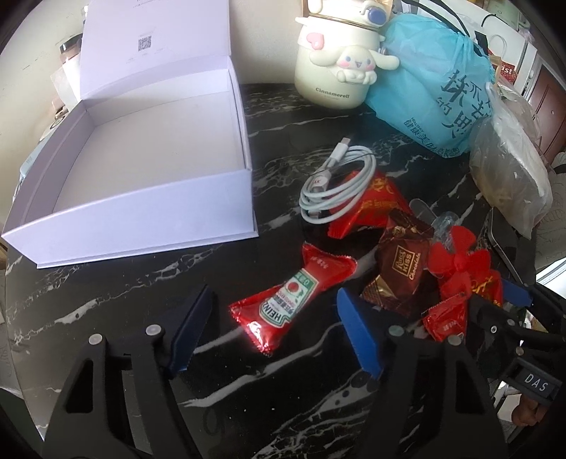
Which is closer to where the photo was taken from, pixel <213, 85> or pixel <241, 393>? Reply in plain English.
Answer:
Pixel <241, 393> is closer.
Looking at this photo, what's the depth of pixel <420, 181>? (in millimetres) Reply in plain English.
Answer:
Estimated at 187 mm.
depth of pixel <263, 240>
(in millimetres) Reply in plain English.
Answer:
It's roughly 144 mm from the lens.
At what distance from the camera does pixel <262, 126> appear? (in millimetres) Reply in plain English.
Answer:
I'd say 211 mm.
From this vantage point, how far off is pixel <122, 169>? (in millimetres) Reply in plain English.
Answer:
Maybe 169 mm.
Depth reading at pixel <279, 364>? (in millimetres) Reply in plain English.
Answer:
It's roughly 104 mm from the lens.
